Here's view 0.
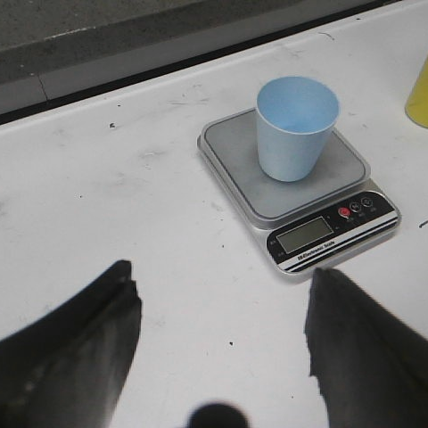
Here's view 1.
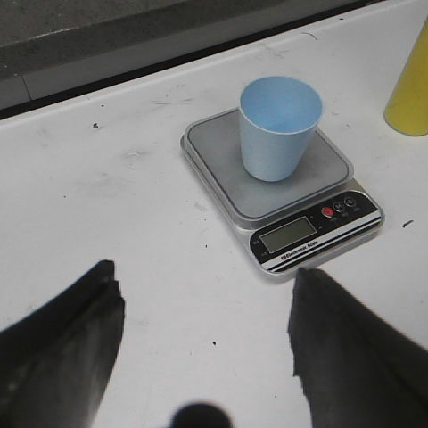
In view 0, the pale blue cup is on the right.
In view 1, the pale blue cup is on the right.
